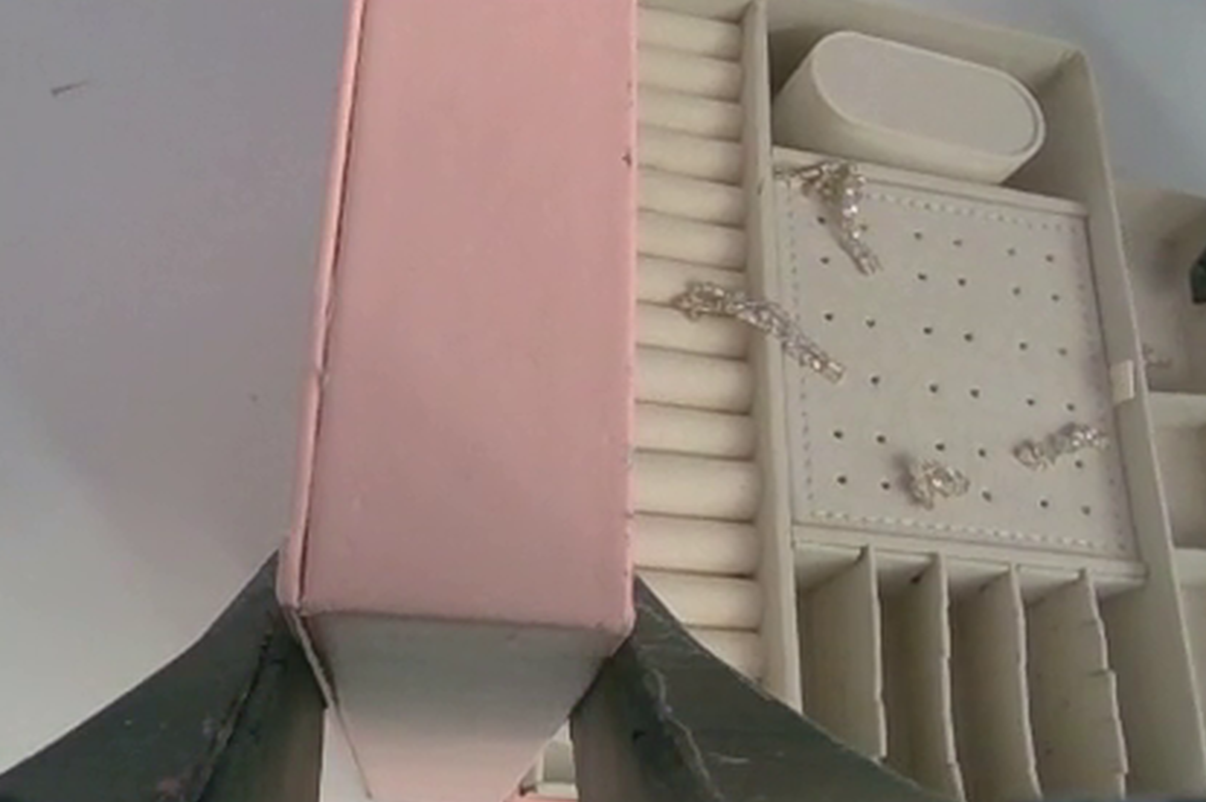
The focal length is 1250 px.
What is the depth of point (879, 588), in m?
0.30
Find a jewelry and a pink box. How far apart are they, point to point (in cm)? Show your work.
Jewelry: at (701, 297), depth: about 31.2 cm
Pink box: at (454, 568), depth: about 9.7 cm
Offset in the image plane: about 7.4 cm
Depth offset = 31.2 - 9.7 = 21.5 cm
Total distance = sqrt(offset in the image plane^2 + depth offset^2) = sqrt(7.4^2 + 21.5^2) = 22.7 cm
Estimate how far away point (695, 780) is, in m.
0.08
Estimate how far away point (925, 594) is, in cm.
29.7
